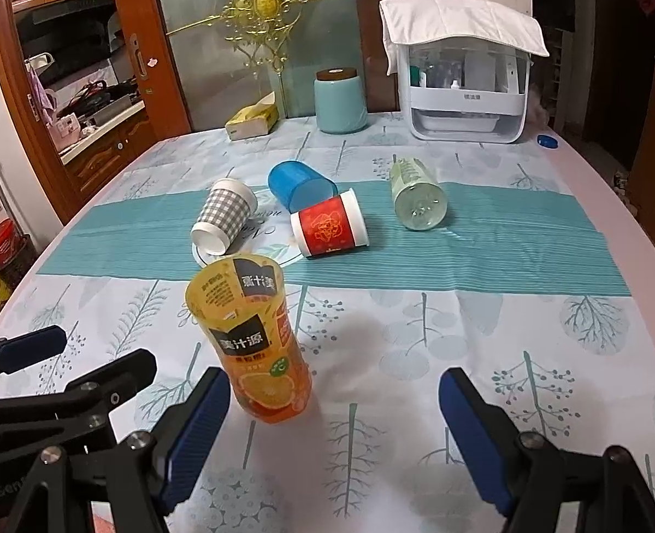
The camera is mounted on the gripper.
### Is point x=191, y=358 more distant from the camera than 600 mm?
Nope.

### How much distance separates the camera from point x=506, y=486? Answer in a sentence.
From where the picture was taken, point x=506, y=486 is about 59 mm away.

### What's the depth to point x=242, y=128? Answer in a sentence.
The estimated depth of point x=242, y=128 from the camera is 728 mm.

### What's the depth of point x=205, y=494 in this frame? Answer in a sentence.
Point x=205, y=494 sits 209 mm from the camera.

### Between point x=242, y=128 and point x=397, y=383, what's the distance? Answer in a sentence.
In the real scene, point x=242, y=128 and point x=397, y=383 are separated by 679 mm, point to point.

### Which of point x=397, y=383 and point x=512, y=246 is at the greater distance from the camera? Answer in a sentence.
From the camera's viewpoint, the farther of point x=397, y=383 and point x=512, y=246 is point x=512, y=246.

### From the camera, how far is point x=547, y=321? Answer in a sentence.
The distance between the lens and point x=547, y=321 is 284 mm.

